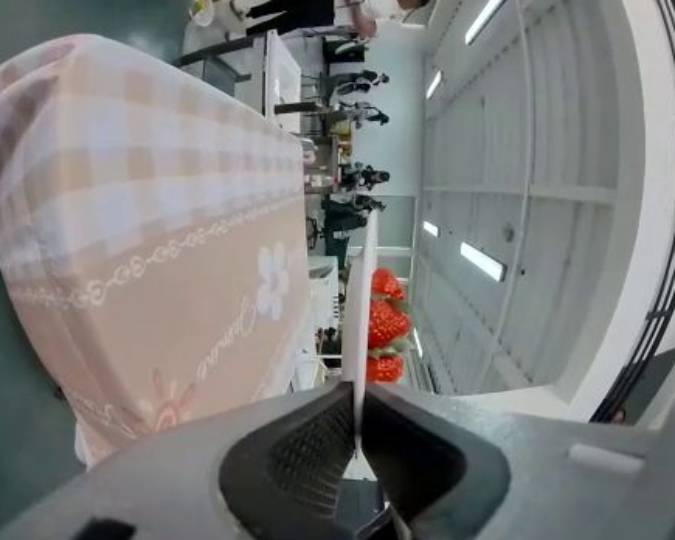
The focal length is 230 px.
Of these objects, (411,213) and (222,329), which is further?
(411,213)

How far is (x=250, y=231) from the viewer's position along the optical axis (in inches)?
15.89

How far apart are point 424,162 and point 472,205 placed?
7.063 ft

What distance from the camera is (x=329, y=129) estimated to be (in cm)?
372.1

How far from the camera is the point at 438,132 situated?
14.845 ft

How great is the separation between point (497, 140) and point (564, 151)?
1.318 meters

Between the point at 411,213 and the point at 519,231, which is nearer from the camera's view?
the point at 519,231

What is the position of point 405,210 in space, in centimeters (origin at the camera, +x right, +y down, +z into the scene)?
(162.1, -144.0, 534.5)

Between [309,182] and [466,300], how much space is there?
361.9 cm

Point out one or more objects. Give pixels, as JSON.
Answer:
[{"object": "strawberries", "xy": [385, 326]}, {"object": "plate", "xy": [365, 286]}]

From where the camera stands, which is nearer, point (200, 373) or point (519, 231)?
point (200, 373)

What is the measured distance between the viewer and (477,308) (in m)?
3.314

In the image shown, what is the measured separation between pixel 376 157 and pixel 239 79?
4.481 meters

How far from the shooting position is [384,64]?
4.196 meters

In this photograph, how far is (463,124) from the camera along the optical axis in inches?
135.36

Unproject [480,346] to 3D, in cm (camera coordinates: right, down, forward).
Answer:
(213.7, 117.4, 306.5)

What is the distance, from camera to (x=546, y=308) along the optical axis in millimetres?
1753

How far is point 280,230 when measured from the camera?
0.543 metres
